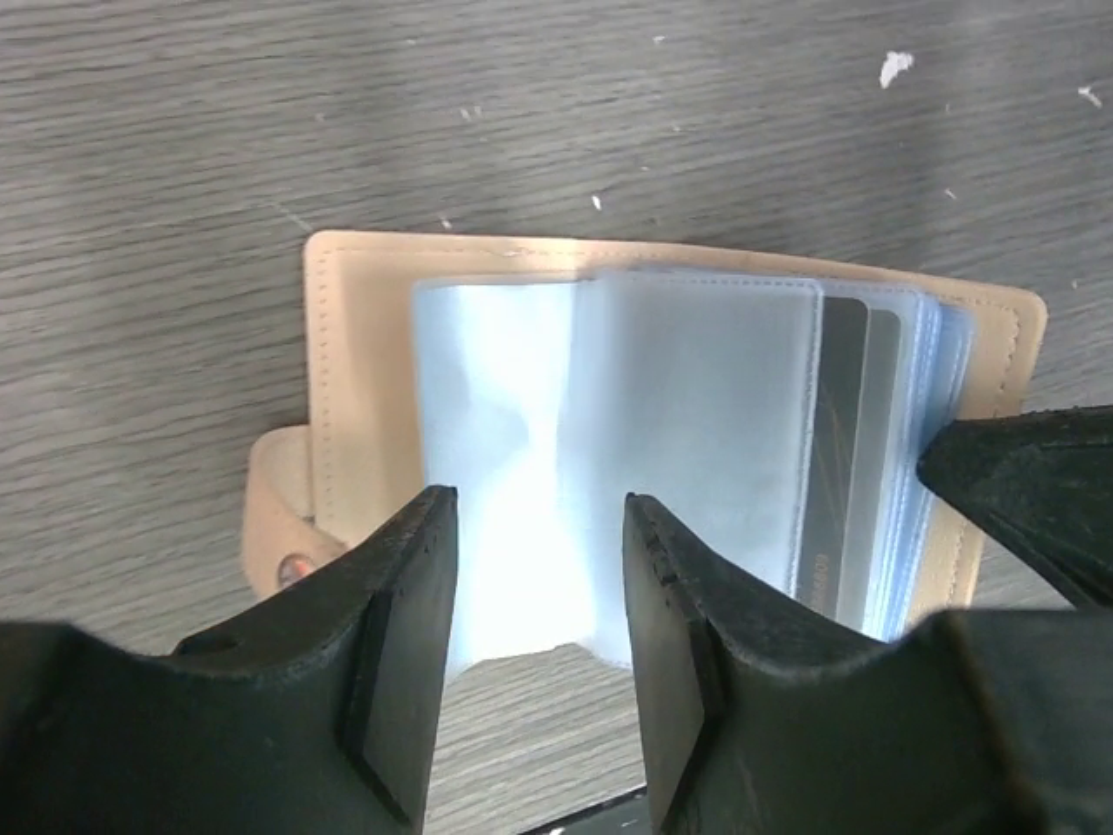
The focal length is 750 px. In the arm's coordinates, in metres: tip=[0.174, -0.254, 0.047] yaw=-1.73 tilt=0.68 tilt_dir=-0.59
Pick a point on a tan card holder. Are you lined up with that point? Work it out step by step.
Tan card holder: at (336, 468)
Spot straight below the gripper: (504, 475)
Error right in the image ≈ -0.036 m
Error up in the image ≈ 0.002 m
Image right, in the arm's axes = (cos(yaw), sin(yaw)) = (cos(-1.73), sin(-1.73)) = (-0.159, -0.987)
Image up, in the arm's axes = (-sin(yaw), cos(yaw)) = (0.987, -0.159)
Move = error right × image right + error up × image up = -0.036 × (-0.159, -0.987) + 0.002 × (0.987, -0.159) = (0.008, 0.035) m
Target = tip + move = (0.174, -0.254) + (0.008, 0.035) = (0.182, -0.219) m
Distance to move = √(0.008² + 0.035²) = 0.036 m
Lined up (within 0.02 m)? 0.036 ≥ 0.02, so no
